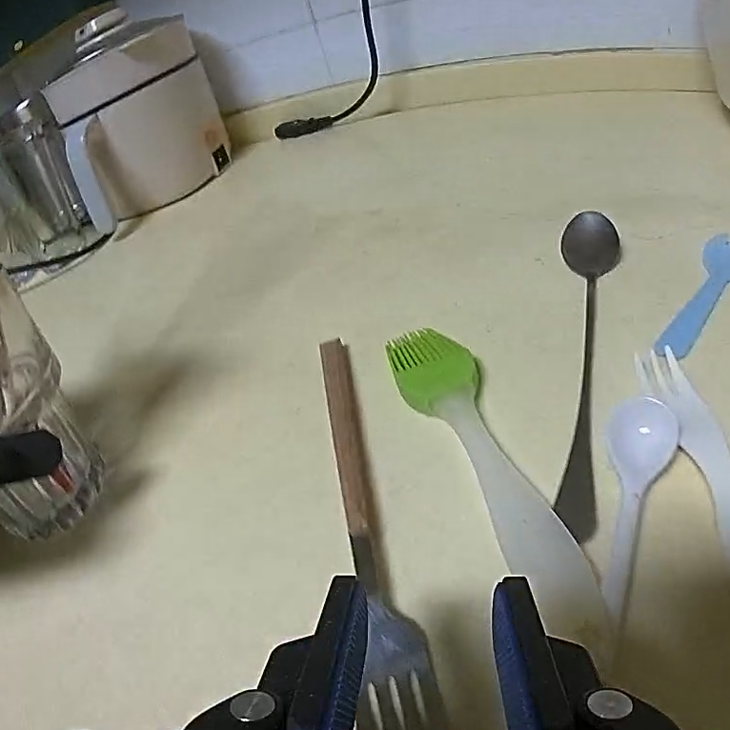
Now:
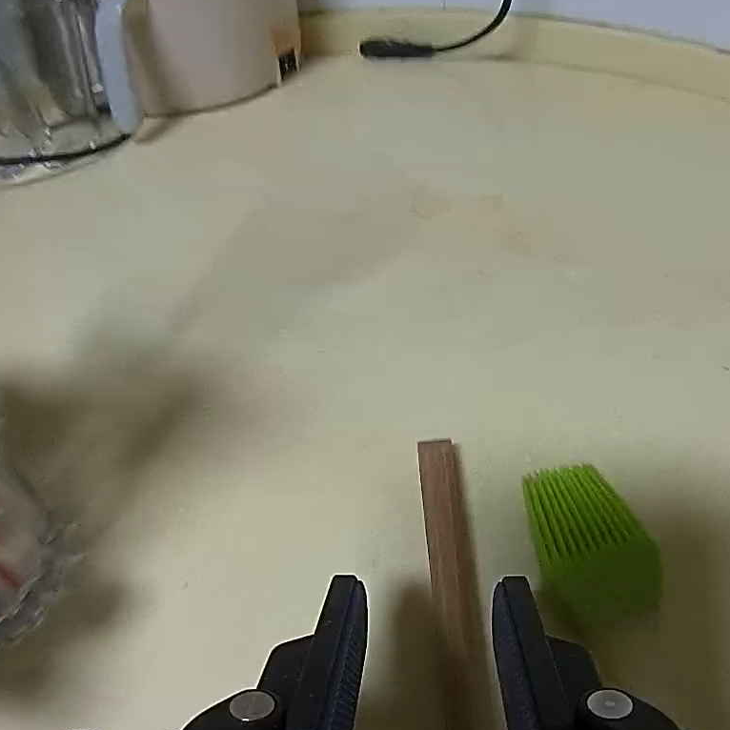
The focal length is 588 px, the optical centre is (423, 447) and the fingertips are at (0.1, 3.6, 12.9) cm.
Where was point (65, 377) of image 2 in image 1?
[94, 384]
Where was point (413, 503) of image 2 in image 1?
[318, 379]
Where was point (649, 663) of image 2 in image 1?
[474, 420]
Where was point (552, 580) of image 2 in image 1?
[400, 385]
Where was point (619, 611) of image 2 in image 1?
[449, 389]
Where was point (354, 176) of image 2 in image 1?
[278, 221]
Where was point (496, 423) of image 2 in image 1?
[371, 327]
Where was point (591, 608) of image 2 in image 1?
[428, 390]
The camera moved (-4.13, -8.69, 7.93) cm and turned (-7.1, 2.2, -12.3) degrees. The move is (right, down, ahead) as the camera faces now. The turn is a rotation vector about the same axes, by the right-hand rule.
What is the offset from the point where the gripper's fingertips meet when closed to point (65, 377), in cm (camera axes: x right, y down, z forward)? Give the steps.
Match in image 1: (94, 384)
Lens distortion: too large to triangulate
Depth ≈ 21.6 cm
Right of the camera ≈ -15.3 cm
Down from the camera ≈ -3.0 cm
From the fingertips = (right, down, depth) - fingertips = (-15.3, -3.0, 21.6) - (0.1, 3.6, 12.9) = (-15.4, -6.6, 8.7) cm
Between the fingers? no
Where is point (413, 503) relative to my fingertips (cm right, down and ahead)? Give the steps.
Match in image 1: (318, 379)
Lens distortion: small
With the camera's turn undone = (318, 379) rotated by (7.1, -2.2, 12.3) degrees = (317, 279)
Shift in y = 279 - 503 = -224 px
Pixels from centre = 279 - 447 = -168 px
Depth = (focal length · move down - pixels from centre · move ahead) / shift = (588 · (-8.69) - (-168) · 7.93) / (-224) = (-5109.72 - (-1332.24)) / (-224) = -3777.48 / (-224) = 16.9 cm
Right of the camera = (x - centre x) · depth / focal length = (413 - 423) · 16.9 / 588 = -0.3 cm
Down from the camera = (y - centre y) · depth / focal length = (503 - 447) · 16.9 / 588 = 1.6 cm
From the fingertips = (right, down, depth) - fingertips = (-0.3, 1.6, 16.9) - (0.1, 3.6, 12.9) = (-0.4, -2.0, 4.0) cm
Between the fingers? no
